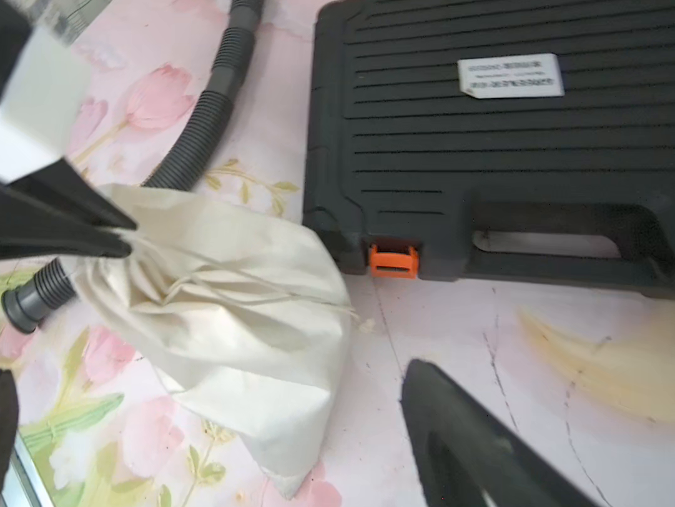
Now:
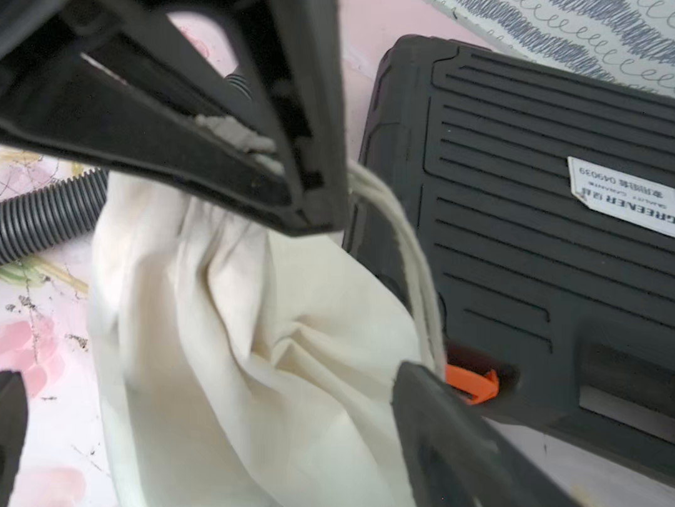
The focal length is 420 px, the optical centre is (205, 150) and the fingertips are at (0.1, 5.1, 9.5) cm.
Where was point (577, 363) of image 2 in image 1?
[466, 223]
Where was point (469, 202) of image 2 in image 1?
[380, 129]
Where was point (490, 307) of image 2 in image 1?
[398, 203]
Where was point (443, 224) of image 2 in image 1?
[359, 154]
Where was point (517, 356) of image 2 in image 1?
[420, 233]
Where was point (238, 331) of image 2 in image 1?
[122, 295]
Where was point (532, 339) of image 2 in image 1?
[431, 216]
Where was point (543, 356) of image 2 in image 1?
[441, 226]
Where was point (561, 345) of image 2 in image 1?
[452, 214]
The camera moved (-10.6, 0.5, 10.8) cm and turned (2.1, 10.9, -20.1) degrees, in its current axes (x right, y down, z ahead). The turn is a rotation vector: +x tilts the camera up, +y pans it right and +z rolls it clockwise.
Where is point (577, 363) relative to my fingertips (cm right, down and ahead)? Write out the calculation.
Match in image 1: (466, 223)
Lens distortion: small
Without the rotation = (466, 223) rotated by (-2.1, -10.9, 20.1) degrees = (330, 298)
Parallax in x = 330 - 577 = -247 px
Pixels from centre = 330 - 205 = 125 px
Depth = (focal length * move right - pixels from centre * move ahead) / parallax = (420 * (-10.6) - 125 * 10.8) / (-247) = (-4452 - 1350) / (-247) = -5802 / (-247) = 23.5 cm
Right of the camera ~ 20.9 cm
Down from the camera ~ 11.2 cm
From the fingertips = (right, down, depth) - fingertips = (20.9, 11.2, 23.5) - (0.1, 5.1, 9.5) = (20.8, 6.1, 14.0) cm
Between the fingers? no
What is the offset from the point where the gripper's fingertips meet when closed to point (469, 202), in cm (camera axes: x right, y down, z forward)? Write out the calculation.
Match in image 1: (380, 129)
Lens distortion: small
Without the rotation = (380, 129) rotated by (-2.1, -10.9, 20.1) degrees = (288, 189)
Parallax in x = 288 - 469 = -181 px
Pixels from centre = 288 - 205 = 83 px
Depth = (focal length * move right - pixels from centre * move ahead) / parallax = (420 * (-10.6) - 83 * 10.8) / (-181) = (-4452 - 896.4) / (-181) = -5348.4 / (-181) = 29.5 cm
Right of the camera ~ 18.6 cm
Down from the camera ~ 3.4 cm
From the fingertips = (right, down, depth) - fingertips = (18.6, 3.4, 29.5) - (0.1, 5.1, 9.5) = (18.5, -1.7, 20.0) cm
Between the fingers? no
